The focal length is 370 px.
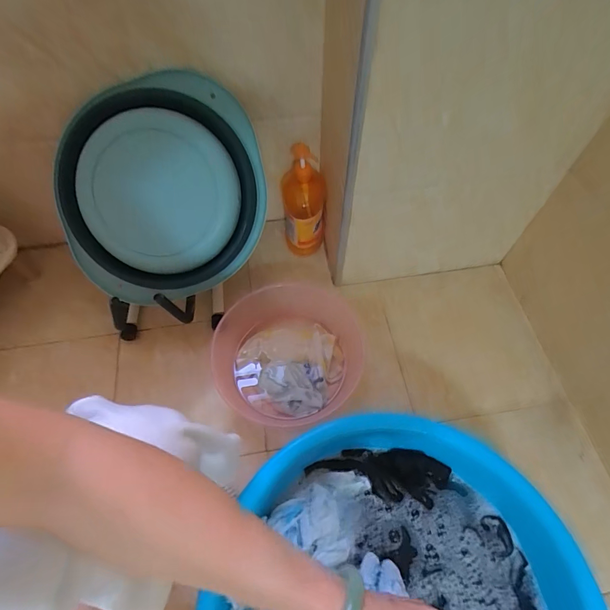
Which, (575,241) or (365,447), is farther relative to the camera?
(575,241)

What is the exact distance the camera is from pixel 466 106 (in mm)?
540

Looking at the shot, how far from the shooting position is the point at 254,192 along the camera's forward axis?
65.9 centimetres

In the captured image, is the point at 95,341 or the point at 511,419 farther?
the point at 95,341

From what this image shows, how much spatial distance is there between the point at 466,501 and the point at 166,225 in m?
0.69

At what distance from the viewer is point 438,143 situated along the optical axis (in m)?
0.58

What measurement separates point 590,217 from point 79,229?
0.91 meters

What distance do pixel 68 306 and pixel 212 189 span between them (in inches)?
19.67

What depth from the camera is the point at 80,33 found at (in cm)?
55.4

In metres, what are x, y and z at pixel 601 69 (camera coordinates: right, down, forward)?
(0.425, -0.338, 0.532)

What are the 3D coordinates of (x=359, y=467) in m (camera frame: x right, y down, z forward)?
(0.090, 0.269, 0.612)

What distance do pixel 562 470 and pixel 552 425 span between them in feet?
0.27

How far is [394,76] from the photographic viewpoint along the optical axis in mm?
488

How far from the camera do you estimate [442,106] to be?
1.747ft

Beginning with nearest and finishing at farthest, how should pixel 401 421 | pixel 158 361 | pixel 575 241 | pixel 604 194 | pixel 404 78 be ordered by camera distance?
pixel 404 78 → pixel 401 421 → pixel 604 194 → pixel 575 241 → pixel 158 361

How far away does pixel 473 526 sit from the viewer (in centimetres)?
56.5

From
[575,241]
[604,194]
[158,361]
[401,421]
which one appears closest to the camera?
[401,421]

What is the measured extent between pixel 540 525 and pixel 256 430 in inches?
18.43

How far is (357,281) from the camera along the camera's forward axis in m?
0.89

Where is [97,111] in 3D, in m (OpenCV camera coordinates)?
(-0.355, -0.331, 0.636)

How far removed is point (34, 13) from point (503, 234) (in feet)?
3.01

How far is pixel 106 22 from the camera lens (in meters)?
0.54

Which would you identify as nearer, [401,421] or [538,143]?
[401,421]
